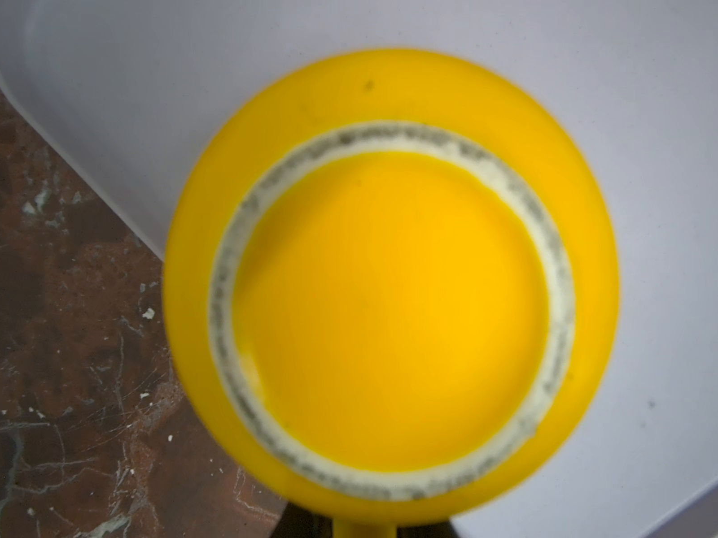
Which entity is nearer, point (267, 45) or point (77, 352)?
point (267, 45)

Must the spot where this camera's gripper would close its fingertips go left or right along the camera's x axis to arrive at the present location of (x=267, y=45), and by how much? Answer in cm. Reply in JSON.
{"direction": "left", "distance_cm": 4.1}

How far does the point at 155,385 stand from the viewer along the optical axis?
161 millimetres

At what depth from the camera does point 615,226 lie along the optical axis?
5.20 inches

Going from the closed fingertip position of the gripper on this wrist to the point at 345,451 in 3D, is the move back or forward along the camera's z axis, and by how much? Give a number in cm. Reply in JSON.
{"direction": "back", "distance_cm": 4.5}

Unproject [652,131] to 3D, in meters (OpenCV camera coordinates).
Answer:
(0.125, -0.055, 0.125)

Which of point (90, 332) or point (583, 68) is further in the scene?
point (90, 332)

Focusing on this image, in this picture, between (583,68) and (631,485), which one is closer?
(583,68)

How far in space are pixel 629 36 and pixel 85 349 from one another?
0.29 meters

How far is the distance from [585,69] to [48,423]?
0.31m

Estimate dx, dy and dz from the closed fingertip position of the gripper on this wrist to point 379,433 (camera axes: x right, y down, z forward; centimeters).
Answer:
(0.2, -2.6, -4.6)

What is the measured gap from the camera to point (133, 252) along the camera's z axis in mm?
151

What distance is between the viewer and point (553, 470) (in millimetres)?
152

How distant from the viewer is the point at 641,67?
0.12 m

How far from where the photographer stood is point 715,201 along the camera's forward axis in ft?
0.42

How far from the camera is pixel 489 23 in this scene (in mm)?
123

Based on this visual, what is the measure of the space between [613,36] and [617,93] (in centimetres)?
2.1

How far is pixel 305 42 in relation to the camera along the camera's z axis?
12.9cm

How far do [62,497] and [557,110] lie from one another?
0.32 m

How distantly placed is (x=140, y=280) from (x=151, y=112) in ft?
0.24

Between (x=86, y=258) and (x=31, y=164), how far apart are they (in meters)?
0.05

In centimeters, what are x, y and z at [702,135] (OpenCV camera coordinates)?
(14.5, -5.3, 12.4)

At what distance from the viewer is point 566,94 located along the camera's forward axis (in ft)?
0.41

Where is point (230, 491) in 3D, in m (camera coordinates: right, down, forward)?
(-0.070, 0.114, 0.168)

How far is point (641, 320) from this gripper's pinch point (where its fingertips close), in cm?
14.0
